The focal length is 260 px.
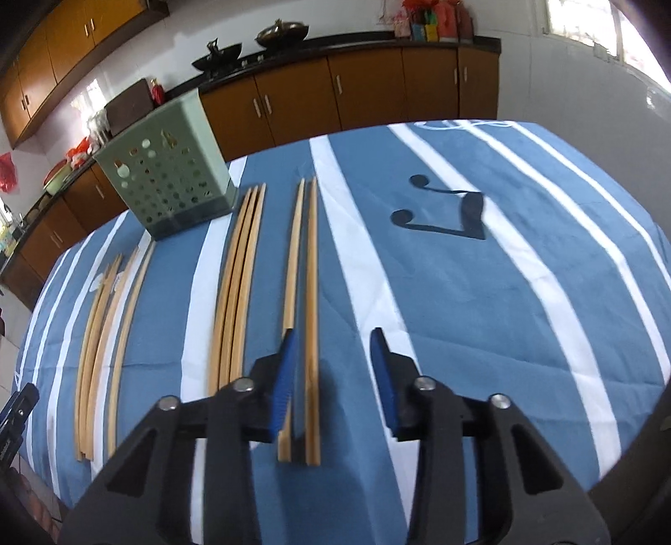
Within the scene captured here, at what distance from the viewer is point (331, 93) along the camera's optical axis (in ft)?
3.633

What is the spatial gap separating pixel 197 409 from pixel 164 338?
14.2 cm

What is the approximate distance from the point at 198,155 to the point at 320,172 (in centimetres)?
14.2

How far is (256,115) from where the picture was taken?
1106 mm

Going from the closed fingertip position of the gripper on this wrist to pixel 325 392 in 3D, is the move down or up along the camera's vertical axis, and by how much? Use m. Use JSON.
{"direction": "down", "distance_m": 0.030}

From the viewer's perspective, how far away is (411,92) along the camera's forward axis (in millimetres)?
1162

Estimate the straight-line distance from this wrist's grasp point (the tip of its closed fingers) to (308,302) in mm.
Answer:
48

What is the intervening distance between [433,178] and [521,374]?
0.212 m

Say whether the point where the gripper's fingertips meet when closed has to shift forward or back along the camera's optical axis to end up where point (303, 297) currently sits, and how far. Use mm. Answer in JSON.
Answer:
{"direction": "forward", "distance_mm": 50}

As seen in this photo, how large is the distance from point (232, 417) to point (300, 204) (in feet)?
0.702

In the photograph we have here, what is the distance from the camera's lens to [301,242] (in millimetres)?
214

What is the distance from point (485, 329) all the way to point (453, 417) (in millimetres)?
99

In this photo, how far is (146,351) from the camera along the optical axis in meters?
0.168

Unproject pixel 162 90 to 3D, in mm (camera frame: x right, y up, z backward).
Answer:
(-1177, 1252, -1121)

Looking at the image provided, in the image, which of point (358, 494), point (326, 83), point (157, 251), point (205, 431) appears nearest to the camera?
point (205, 431)

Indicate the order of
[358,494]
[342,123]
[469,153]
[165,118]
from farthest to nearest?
1. [342,123]
2. [469,153]
3. [165,118]
4. [358,494]

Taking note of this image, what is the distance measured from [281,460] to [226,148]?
144.0 cm

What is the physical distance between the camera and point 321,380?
14.0cm

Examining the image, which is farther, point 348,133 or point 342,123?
point 342,123

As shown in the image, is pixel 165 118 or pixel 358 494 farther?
pixel 165 118

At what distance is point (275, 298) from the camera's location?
18.2 centimetres

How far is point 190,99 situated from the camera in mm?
174

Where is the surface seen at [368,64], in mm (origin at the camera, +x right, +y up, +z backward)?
(177, 1086, -1008)

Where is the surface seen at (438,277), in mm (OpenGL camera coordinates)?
(73, -3, -170)

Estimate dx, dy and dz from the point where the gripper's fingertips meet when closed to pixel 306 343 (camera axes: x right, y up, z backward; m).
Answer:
(-0.018, -0.006, -0.023)

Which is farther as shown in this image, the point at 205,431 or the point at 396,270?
the point at 396,270

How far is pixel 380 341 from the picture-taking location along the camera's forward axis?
0.358 ft
